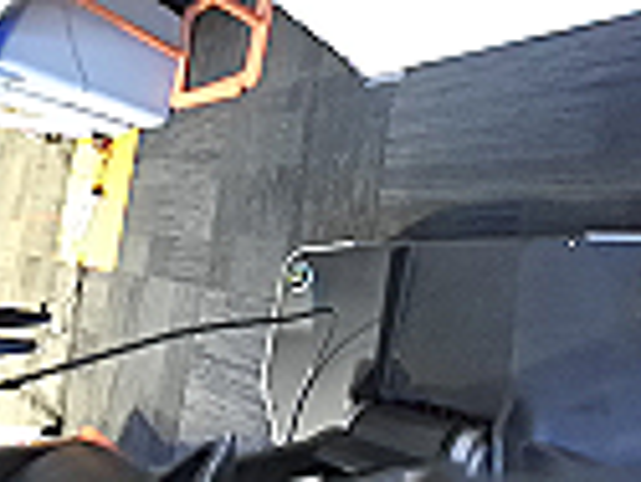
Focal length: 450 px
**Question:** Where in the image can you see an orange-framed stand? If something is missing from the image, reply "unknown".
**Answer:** (223, 53)

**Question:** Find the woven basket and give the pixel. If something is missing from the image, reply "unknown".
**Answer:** unknown

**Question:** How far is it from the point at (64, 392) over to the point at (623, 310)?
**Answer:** It comes to 2116 mm.

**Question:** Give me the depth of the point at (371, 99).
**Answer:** I'd estimate 1136 mm.

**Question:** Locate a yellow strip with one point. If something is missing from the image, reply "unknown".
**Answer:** (94, 197)

